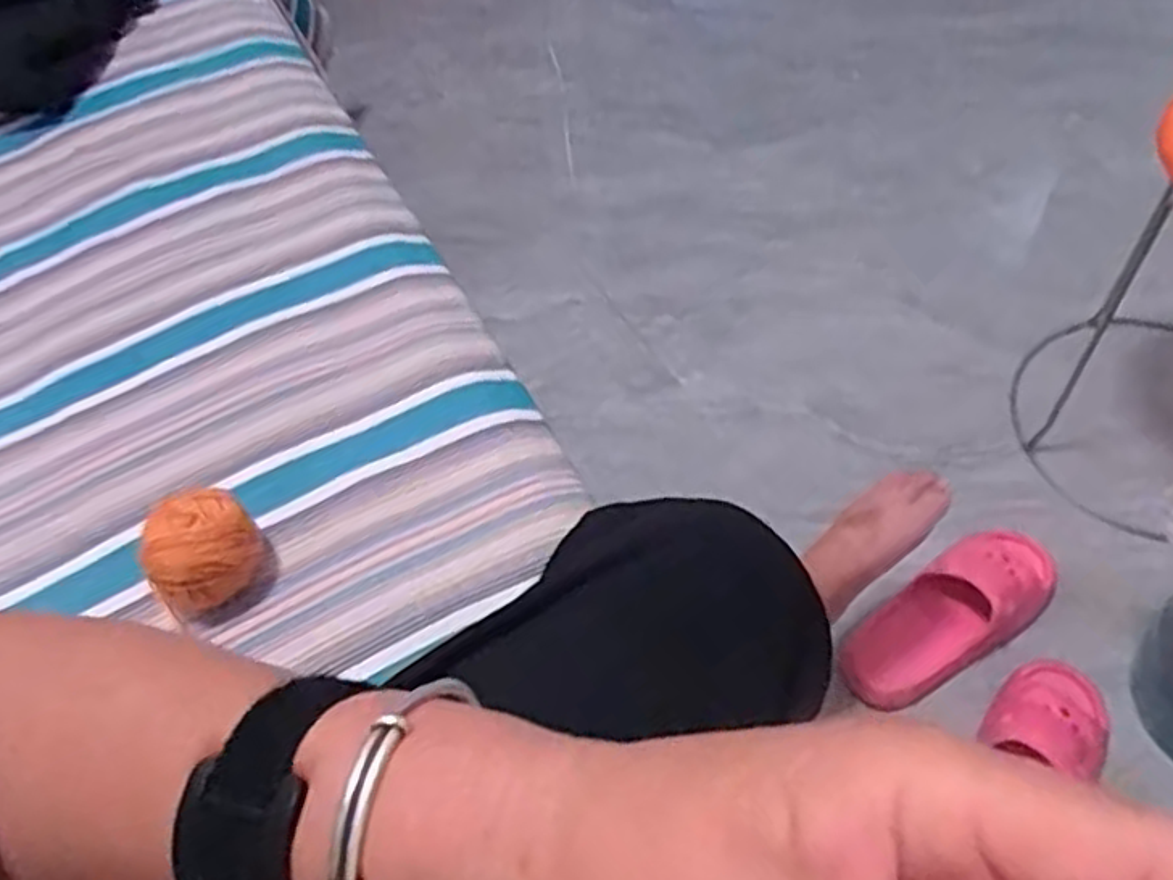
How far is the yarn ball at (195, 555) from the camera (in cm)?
56.6
